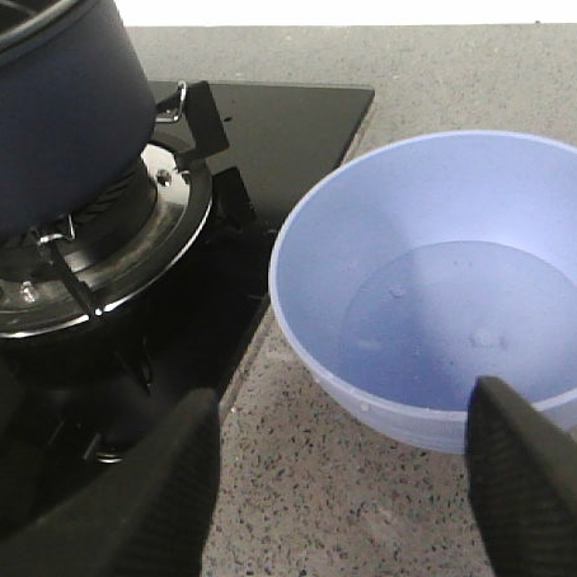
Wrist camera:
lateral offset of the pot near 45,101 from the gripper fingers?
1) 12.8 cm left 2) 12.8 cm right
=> 1)
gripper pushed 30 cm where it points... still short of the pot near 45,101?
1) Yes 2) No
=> 2)
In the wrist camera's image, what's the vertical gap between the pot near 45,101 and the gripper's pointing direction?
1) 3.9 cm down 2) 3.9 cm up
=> 2)
